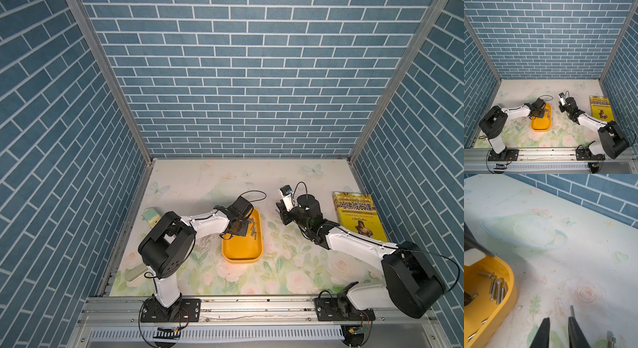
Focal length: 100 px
the screw at 613,343 L/R: right
the screw at 613,343 camera distance: 0.173 m
